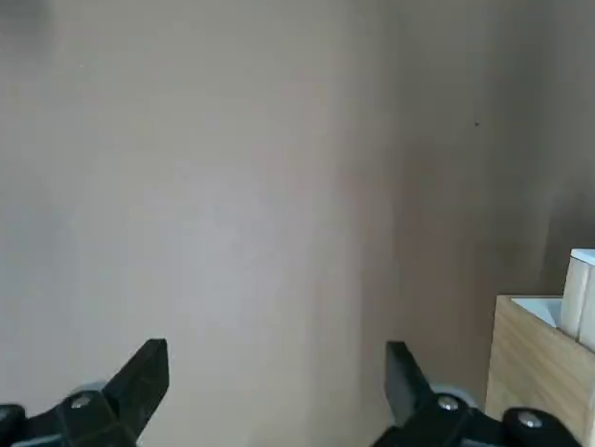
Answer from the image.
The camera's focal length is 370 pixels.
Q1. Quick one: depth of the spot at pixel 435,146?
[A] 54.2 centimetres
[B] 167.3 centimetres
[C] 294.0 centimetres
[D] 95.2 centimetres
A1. A

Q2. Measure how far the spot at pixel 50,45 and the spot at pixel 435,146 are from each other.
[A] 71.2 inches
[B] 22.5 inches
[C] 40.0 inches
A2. B

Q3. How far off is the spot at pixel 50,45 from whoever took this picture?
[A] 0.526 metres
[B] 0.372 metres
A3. A

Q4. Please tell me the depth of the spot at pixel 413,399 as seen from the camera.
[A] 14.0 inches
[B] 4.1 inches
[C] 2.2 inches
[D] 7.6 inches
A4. B

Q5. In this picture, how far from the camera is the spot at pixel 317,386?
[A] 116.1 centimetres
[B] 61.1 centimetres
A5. B

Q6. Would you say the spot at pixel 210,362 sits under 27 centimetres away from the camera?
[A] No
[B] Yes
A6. A

